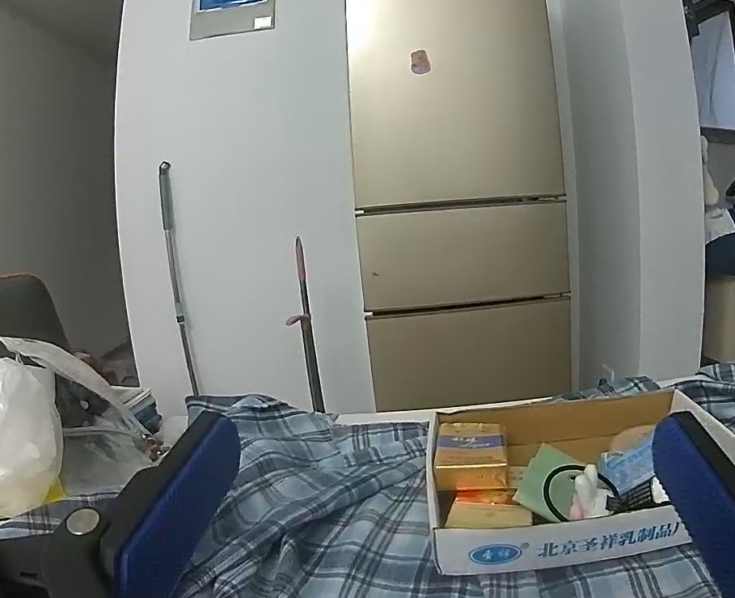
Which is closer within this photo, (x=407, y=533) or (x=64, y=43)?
(x=407, y=533)

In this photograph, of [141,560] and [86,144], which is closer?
[141,560]

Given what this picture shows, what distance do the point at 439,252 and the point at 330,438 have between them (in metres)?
0.767

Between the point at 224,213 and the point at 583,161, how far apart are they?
1.277 m

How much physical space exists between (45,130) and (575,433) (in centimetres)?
354.6

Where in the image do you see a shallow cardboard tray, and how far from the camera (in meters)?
(529, 553), 0.264 meters

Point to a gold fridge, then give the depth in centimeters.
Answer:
[457,161], 114.5 centimeters

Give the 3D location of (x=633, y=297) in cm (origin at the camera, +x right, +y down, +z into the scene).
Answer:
(78.0, 0.2, 131.8)

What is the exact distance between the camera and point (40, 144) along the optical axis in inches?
105.70

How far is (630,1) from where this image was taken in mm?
1120

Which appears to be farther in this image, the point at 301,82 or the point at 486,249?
the point at 301,82

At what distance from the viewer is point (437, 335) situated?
121.8cm

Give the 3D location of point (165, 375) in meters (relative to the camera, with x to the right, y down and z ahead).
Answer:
(-0.783, 0.297, 1.789)

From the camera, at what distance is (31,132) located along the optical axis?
257.4cm

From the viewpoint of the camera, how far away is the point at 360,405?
1.791 meters

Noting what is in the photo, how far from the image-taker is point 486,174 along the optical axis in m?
1.148

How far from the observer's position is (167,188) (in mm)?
1670

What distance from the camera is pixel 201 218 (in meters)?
1.694

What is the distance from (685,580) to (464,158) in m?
1.058
